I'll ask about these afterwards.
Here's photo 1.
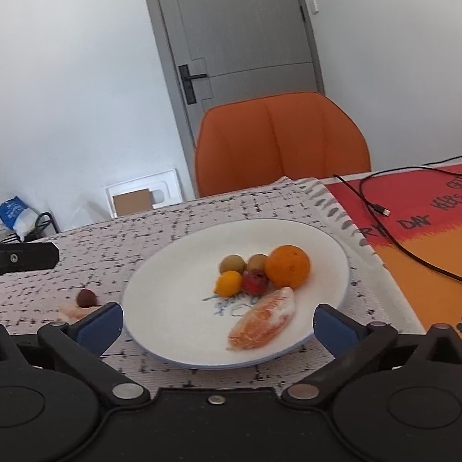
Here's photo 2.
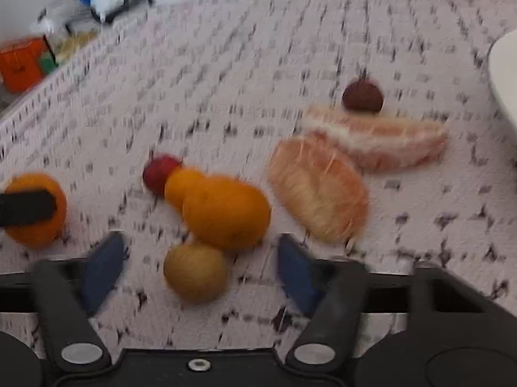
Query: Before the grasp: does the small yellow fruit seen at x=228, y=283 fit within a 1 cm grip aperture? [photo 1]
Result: No.
